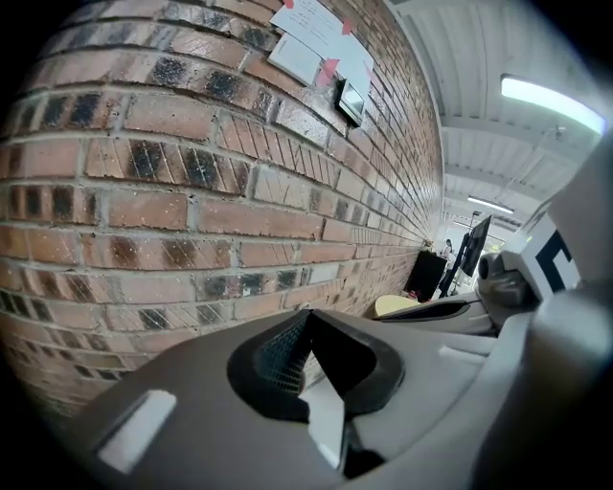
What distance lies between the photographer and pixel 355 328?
74 millimetres

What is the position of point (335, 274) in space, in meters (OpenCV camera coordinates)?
(0.087, 0.096, 0.432)

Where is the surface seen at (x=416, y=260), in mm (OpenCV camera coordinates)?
(1634, 268, 1864)

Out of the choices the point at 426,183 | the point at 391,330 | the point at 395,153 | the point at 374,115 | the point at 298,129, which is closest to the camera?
the point at 391,330

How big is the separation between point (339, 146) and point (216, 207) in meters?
0.270

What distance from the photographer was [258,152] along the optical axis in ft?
0.615

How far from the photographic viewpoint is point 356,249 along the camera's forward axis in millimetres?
465

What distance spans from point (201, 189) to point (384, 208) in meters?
0.565

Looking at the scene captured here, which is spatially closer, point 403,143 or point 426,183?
point 403,143

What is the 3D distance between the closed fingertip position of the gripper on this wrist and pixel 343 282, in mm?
401

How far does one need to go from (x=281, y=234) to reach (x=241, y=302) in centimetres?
15.3

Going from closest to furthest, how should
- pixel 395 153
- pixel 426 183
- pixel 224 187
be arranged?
pixel 224 187 → pixel 395 153 → pixel 426 183

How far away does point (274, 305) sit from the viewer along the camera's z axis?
311 millimetres

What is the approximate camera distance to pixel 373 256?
58.6 cm

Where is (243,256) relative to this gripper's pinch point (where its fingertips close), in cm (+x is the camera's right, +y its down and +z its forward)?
(-11.4, -3.2, 12.0)

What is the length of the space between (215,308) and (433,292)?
2.567 meters

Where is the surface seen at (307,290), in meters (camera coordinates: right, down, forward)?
(0.002, 0.126, 0.371)

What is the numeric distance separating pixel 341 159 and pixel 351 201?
0.373ft

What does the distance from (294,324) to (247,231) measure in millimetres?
176

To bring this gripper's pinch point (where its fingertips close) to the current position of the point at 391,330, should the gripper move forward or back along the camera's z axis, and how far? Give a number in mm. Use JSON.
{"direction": "back", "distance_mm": 43}

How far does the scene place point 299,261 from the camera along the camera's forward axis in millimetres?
315

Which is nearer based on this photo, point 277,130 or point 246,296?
point 277,130

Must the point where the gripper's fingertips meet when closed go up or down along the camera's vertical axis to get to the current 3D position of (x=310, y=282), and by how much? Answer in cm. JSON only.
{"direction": "down", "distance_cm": 5.0}

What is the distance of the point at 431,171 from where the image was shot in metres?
1.038

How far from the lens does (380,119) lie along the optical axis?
0.335m

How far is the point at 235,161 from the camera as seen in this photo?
17.2 centimetres

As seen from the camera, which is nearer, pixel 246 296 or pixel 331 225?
pixel 246 296
